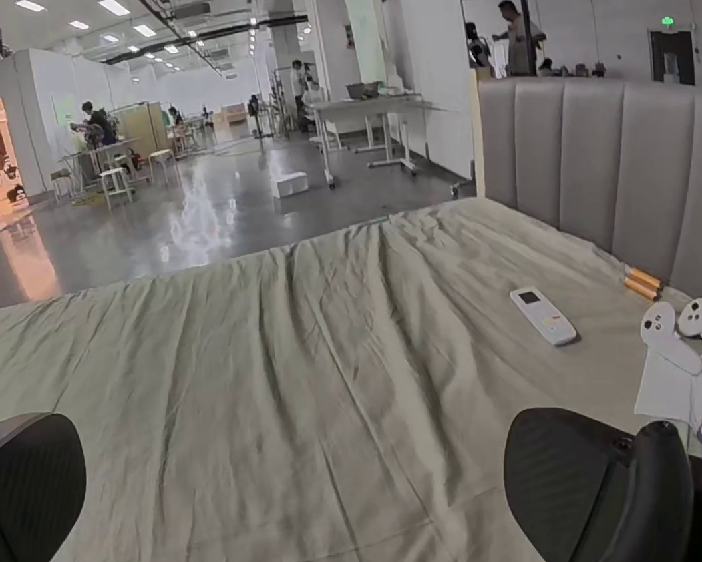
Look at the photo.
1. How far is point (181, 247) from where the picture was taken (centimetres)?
The camera is 251.6 cm from point (181, 247).
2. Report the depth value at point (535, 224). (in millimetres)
Estimated at 848 mm.
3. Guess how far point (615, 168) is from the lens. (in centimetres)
I'd estimate 60.7 cm.
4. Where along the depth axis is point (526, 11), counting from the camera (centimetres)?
It's 105.5 cm away.
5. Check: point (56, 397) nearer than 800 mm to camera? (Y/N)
Y.
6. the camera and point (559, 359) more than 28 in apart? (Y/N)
N.
